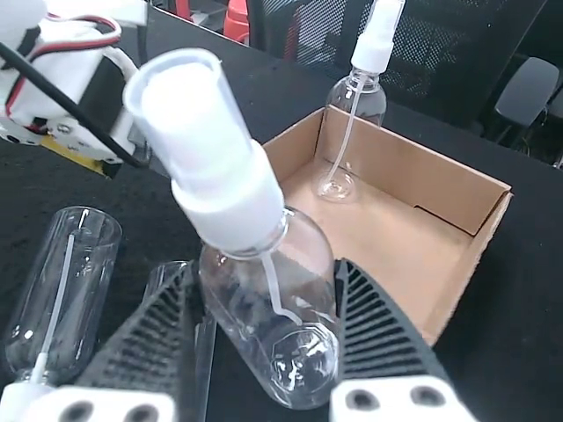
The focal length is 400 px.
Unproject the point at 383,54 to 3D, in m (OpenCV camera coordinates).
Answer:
(0.066, -0.095, 0.250)

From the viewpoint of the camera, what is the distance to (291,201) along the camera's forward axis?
12.49 inches

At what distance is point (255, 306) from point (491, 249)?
0.248 meters

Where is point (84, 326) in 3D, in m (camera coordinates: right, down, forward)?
(-0.102, 0.064, 0.212)

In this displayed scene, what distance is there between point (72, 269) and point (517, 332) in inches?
10.64

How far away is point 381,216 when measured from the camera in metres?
0.314

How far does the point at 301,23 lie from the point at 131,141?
0.524m

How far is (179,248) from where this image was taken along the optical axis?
273mm

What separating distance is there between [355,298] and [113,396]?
0.062 meters

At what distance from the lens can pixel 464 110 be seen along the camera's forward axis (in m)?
0.581

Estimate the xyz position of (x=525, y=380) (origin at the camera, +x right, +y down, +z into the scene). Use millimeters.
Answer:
(145, 101, 232)

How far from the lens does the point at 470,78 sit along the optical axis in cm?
55.2

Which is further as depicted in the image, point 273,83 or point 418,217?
point 273,83

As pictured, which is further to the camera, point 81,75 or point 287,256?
point 81,75

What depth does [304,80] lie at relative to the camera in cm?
44.6

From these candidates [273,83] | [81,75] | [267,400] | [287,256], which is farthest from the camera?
[273,83]

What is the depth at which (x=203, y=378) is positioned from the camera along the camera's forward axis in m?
0.214

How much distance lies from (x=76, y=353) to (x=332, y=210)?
19.7cm

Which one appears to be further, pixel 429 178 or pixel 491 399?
pixel 429 178

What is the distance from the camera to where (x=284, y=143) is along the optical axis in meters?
0.322

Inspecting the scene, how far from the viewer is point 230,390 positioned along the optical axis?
0.214 m

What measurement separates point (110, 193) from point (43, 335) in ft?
0.410

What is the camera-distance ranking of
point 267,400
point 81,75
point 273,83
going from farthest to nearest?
point 273,83 → point 267,400 → point 81,75
